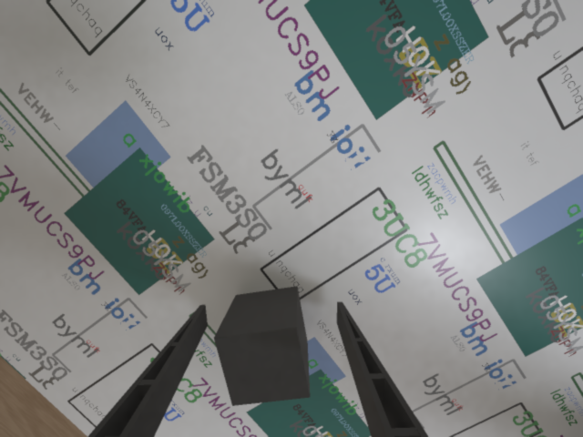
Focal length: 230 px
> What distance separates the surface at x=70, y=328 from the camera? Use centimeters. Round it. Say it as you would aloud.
fifteen centimetres
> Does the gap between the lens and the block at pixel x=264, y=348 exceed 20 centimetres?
no
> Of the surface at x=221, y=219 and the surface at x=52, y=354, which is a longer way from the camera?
the surface at x=52, y=354
